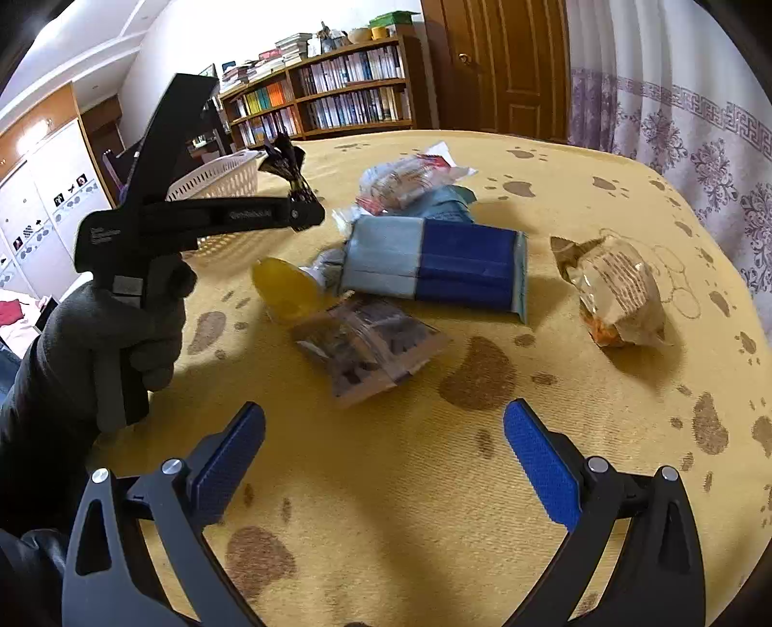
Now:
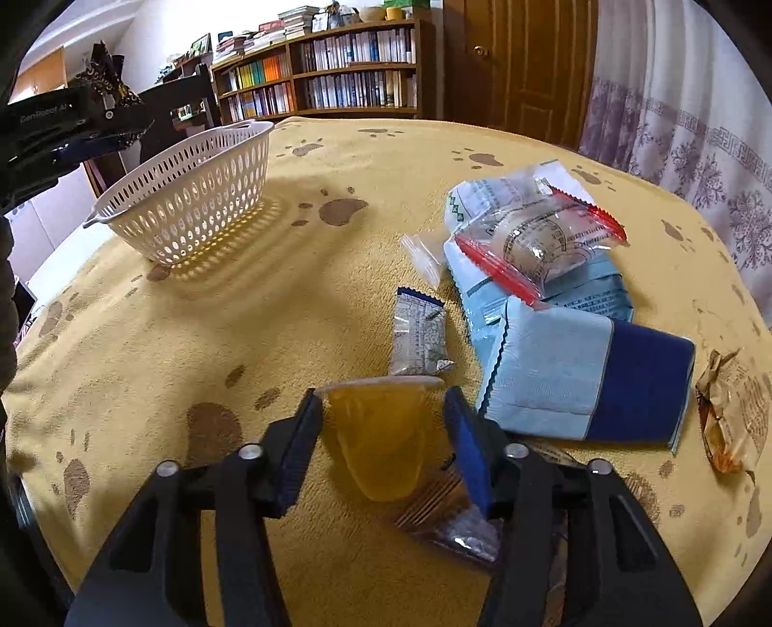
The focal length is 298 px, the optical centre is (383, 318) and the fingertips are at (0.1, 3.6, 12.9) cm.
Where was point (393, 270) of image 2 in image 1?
[327, 233]
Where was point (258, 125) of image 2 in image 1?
[250, 153]
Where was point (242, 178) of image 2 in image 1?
[235, 194]
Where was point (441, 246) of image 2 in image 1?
[350, 208]
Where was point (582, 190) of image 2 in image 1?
[445, 153]
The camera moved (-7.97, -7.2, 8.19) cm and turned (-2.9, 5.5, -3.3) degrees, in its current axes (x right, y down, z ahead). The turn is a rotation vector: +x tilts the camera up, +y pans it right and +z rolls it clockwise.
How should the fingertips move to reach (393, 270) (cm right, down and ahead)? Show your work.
In image 1: (327, 233)
Lens distortion: small
With the camera's turn undone = (327, 233) rotated by (2.9, -5.5, 3.3) degrees = (301, 210)
Shift in x = 301 - 393 = -92 px
Pixels from centre = 301 - 383 = -82 px
Depth = (focal length · move right - pixels from centre · move ahead) / shift = (298 · (-7.97) - (-82) · 8.19) / (-92) = (-2375.06 - (-671.58)) / (-92) = -1703.48 / (-92) = 18.5 cm
Right of the camera = (x - centre x) · depth / focal length = (393 - 383) · 18.5 / 298 = 0.6 cm
Down from the camera = (y - centre y) · depth / focal length = (270 - 318) · 18.5 / 298 = -3.0 cm
From the fingertips = (right, down, depth) - fingertips = (0.6, -3.0, 18.5) - (0.1, 3.6, 12.9) = (0.5, -6.6, 5.6) cm
Would closing now pinch that exact spot? no
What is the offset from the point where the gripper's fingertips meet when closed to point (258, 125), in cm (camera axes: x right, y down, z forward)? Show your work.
In image 1: (250, 153)
Lens distortion: too large to triangulate
Depth by eye ≈ 20.7 cm
Right of the camera ≈ -11.1 cm
Down from the camera ≈ -17.2 cm
From the fingertips = (right, down, depth) - fingertips = (-11.1, -17.2, 20.7) - (0.1, 3.6, 12.9) = (-11.2, -20.8, 7.8) cm
Would closing now pinch that exact spot? no
